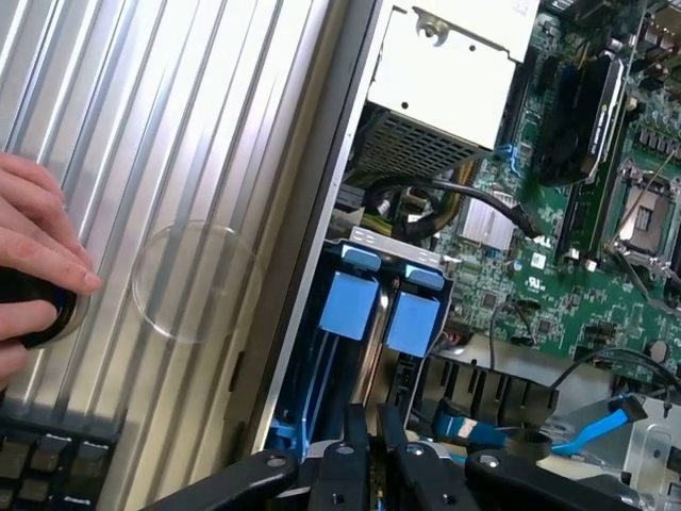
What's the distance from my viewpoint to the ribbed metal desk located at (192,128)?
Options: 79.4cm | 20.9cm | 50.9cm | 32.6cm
32.6cm
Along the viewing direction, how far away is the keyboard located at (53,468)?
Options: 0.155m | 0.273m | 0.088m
0.273m
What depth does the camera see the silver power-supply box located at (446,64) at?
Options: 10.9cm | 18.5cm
18.5cm
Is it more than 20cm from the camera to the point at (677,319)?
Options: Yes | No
Yes
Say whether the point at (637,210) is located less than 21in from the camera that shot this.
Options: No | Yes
Yes
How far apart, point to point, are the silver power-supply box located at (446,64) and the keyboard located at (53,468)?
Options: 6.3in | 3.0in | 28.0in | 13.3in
13.3in
